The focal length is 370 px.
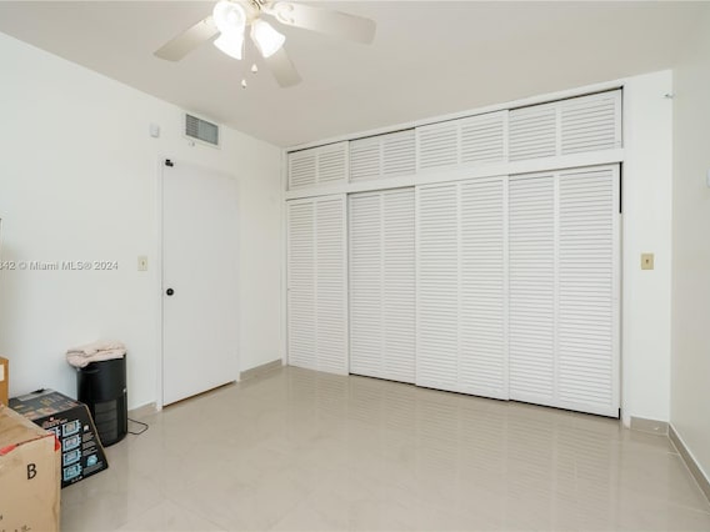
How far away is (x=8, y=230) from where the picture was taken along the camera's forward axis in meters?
2.27

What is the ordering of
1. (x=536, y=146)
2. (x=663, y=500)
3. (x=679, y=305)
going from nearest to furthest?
1. (x=663, y=500)
2. (x=679, y=305)
3. (x=536, y=146)

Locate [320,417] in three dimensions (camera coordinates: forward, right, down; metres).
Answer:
(2.95, -0.27, 1.21)

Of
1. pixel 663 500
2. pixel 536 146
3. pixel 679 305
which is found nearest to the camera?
pixel 663 500

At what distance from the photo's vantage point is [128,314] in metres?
2.91

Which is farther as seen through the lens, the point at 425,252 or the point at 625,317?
the point at 425,252

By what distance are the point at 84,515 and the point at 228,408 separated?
1.34 metres

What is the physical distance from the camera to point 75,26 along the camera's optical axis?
2.17m

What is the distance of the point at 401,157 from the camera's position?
3717mm

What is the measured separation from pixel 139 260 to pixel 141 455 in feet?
4.74

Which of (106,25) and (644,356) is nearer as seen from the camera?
(106,25)

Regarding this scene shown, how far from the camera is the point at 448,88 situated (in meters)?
2.90

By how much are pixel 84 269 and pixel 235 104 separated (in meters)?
1.77

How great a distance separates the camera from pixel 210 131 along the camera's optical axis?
3.52 metres

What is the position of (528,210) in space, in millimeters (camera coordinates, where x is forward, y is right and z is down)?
(3154, 1487, -478)

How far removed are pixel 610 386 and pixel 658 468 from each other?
743 mm

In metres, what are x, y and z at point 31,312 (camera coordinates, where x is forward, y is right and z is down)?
(2.36, -2.06, 0.30)

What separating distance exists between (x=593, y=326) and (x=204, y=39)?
324 cm

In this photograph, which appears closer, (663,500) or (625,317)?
(663,500)

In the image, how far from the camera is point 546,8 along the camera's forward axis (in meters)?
1.99

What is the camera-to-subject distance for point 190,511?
72.4 inches

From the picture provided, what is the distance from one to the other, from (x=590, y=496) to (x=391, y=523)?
3.58 feet

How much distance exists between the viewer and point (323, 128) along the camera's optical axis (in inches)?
149
